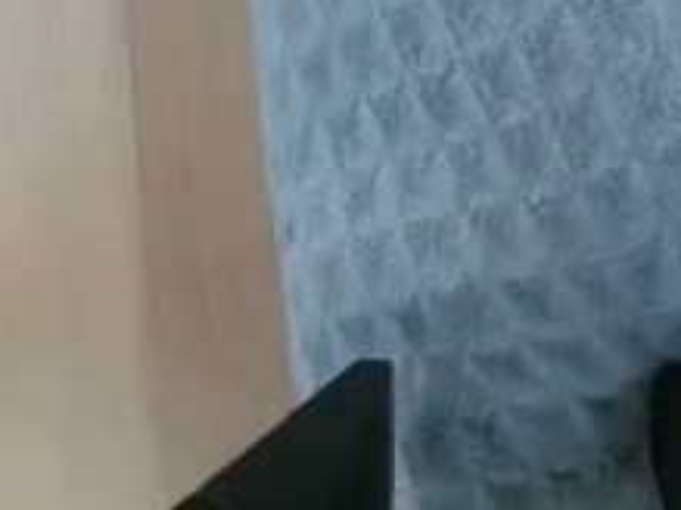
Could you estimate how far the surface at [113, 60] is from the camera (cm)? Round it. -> 16
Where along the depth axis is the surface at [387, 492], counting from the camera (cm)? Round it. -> 9
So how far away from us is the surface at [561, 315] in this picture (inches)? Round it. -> 4
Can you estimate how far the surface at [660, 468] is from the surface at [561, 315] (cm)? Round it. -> 2
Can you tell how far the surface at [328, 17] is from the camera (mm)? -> 118
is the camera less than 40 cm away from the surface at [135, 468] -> yep
